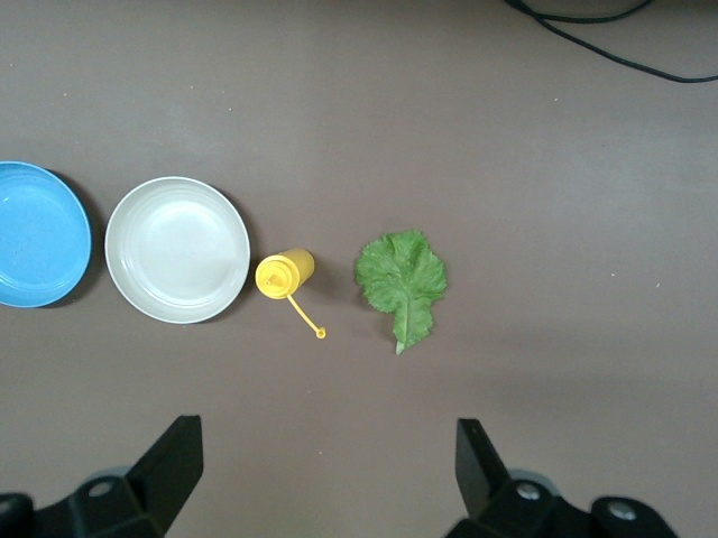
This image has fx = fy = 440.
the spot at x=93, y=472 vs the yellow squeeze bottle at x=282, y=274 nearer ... The yellow squeeze bottle at x=282, y=274
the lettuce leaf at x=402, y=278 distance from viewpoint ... 0.587 meters
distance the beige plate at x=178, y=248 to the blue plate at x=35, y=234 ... 0.201 meters
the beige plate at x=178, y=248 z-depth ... 0.602 meters
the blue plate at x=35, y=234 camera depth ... 0.598 meters
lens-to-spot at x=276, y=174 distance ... 0.589 meters
